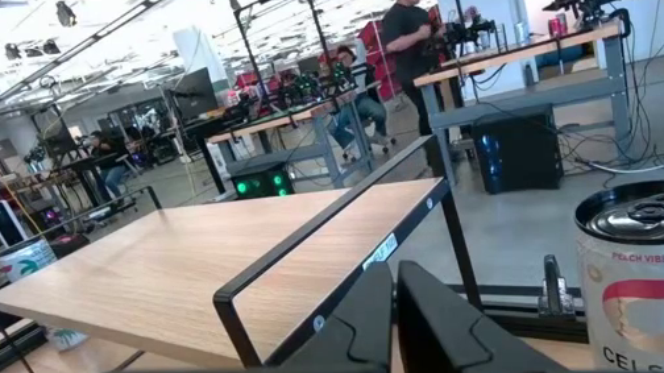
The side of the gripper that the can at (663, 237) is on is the right.
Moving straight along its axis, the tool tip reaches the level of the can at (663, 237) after 0.04 metres.
